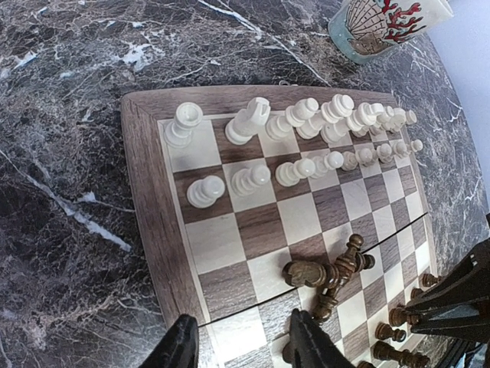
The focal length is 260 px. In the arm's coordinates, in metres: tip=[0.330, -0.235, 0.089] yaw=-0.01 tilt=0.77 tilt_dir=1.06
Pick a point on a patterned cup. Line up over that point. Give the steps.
Patterned cup: pixel (366, 27)
Where the gripper would land: (206, 301)
Error right in the picture ≈ 0.162 m
Error up in the picture ≈ 0.251 m
Picture right, in the arm's axes = (cos(yaw), sin(yaw)) = (cos(-0.01), sin(-0.01)) = (1.000, -0.010)
Picture up, in the arm's axes = (-sin(yaw), cos(yaw)) = (0.010, 1.000)
Move = error right × picture right + error up × picture up = 0.162 × (1.000, -0.010) + 0.251 × (0.010, 1.000) = (0.165, 0.249) m
New position = tip + move = (0.330, -0.235) + (0.165, 0.249) = (0.495, 0.014) m
Distance to move = √(0.165² + 0.249²) = 0.299 m
Lined up to begin with (within 0.02 m)? 0.299 ≥ 0.02, so no
